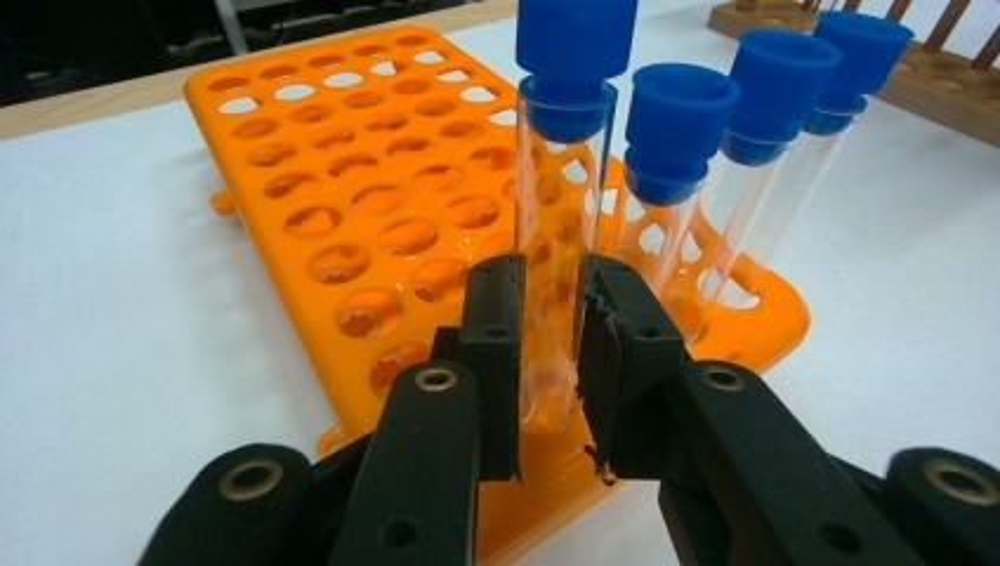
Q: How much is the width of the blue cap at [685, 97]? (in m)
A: 0.015 meters
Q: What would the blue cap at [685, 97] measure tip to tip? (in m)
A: 0.023 meters
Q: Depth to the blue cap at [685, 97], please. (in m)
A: 0.079 meters
